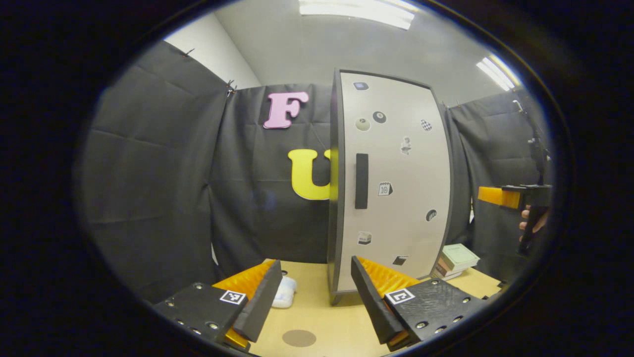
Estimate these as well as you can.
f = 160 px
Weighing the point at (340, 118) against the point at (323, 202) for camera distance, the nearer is the point at (340, 118).
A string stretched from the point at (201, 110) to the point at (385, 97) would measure 115.7 cm.
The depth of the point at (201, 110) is 80.8 cm.
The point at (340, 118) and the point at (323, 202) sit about 49.9 cm from each other.
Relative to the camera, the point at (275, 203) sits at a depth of 78.6 cm.
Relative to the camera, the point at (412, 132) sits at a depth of 39.0 cm.
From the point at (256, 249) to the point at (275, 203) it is 34.2 cm.
